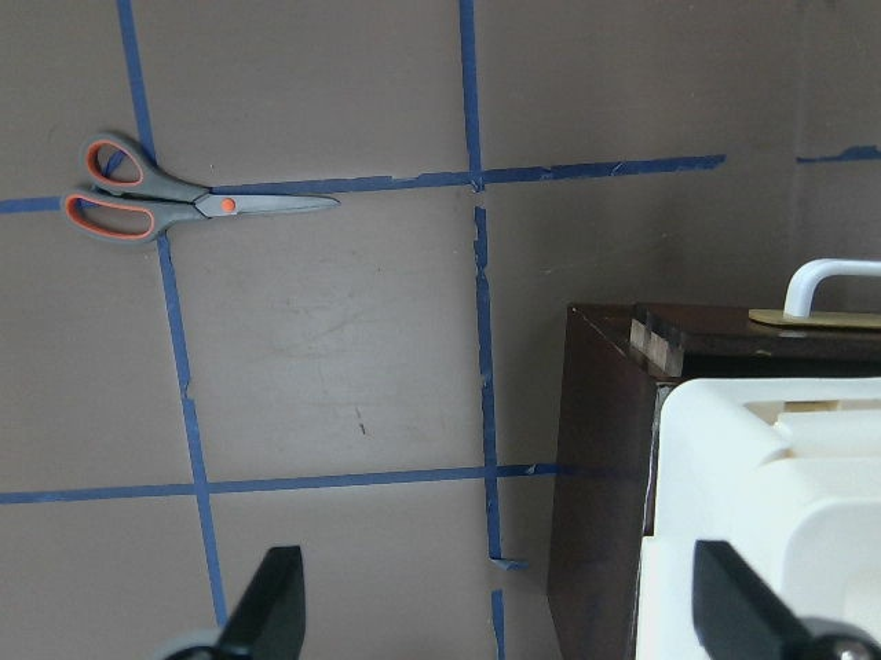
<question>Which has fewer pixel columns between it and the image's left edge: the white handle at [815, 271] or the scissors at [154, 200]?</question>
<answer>The scissors</answer>
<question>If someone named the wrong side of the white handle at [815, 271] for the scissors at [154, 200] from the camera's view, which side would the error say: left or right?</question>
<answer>Right</answer>
